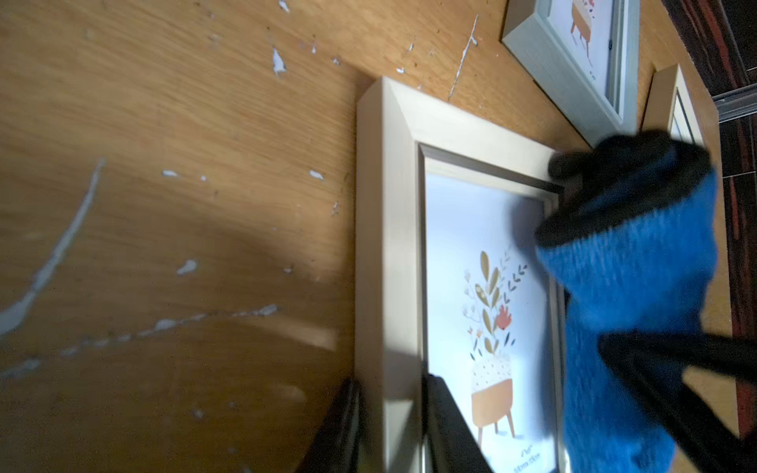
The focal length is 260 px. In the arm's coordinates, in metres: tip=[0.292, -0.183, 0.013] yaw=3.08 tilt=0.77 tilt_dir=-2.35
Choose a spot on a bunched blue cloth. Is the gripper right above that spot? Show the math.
Bunched blue cloth: pixel (631, 287)
Spot straight below the gripper: (383, 385)
Gap right in the image: about 0.099 m
Gap up in the image: about 0.031 m
Image right, in the arm's axes = (cos(yaw), sin(yaw)) = (cos(3.08), sin(3.08)) = (-0.998, 0.062)
Image up, in the arm's axes = (-sin(yaw), cos(yaw)) = (-0.062, -0.998)
Move = gap right * image right + gap up * image up = 0.099 * (-0.998, 0.062) + 0.031 * (-0.062, -0.998) = (-0.101, -0.025) m
New position = tip + move = (0.292, -0.183) + (-0.101, -0.025) = (0.191, -0.208) m
Length of the move = sqrt((-0.101)^2 + (-0.025)^2) = 0.104 m
Lined up (within 0.02 m)? 0.104 >= 0.02, so no
